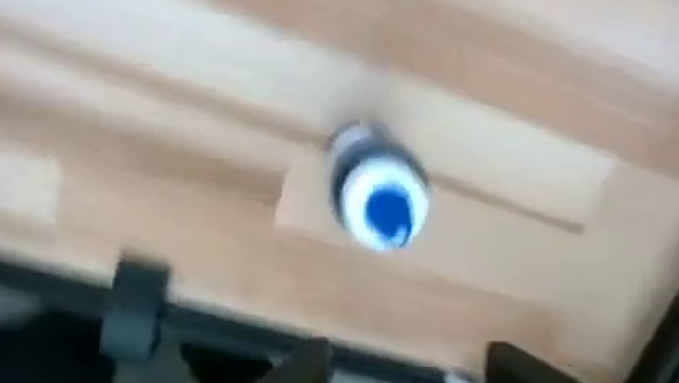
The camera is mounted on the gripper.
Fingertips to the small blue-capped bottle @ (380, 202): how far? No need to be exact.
3 inches
